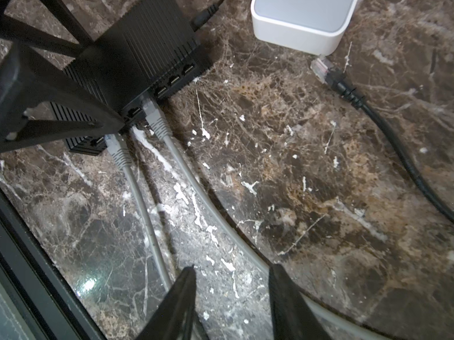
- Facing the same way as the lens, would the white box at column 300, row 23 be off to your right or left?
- right
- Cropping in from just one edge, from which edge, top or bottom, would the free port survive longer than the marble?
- bottom
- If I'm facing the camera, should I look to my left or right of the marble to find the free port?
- right
